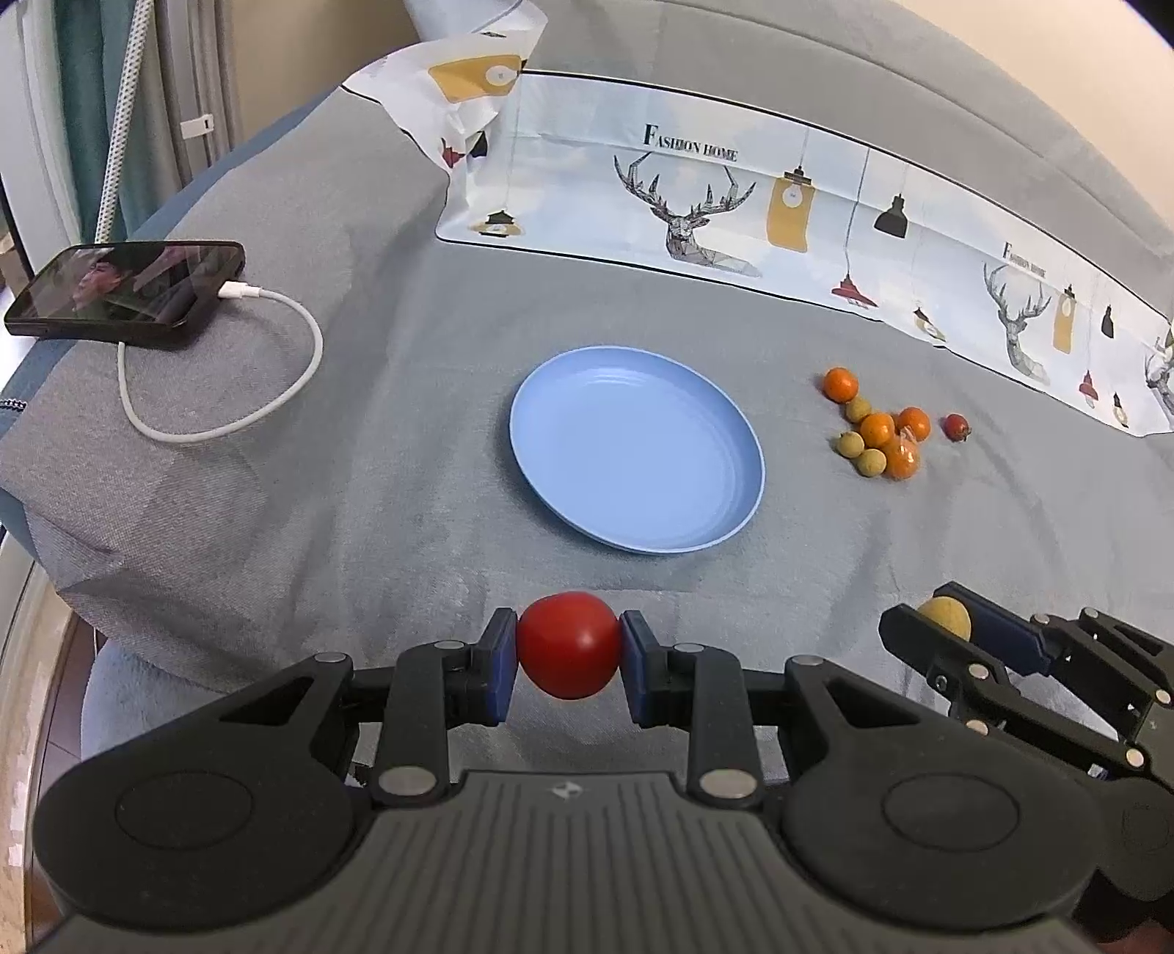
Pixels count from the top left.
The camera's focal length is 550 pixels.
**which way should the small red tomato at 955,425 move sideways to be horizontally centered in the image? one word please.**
left

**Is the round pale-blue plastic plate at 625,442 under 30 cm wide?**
yes

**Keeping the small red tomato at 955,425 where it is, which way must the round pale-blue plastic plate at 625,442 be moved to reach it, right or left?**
right

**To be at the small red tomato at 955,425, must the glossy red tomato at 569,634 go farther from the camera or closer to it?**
farther

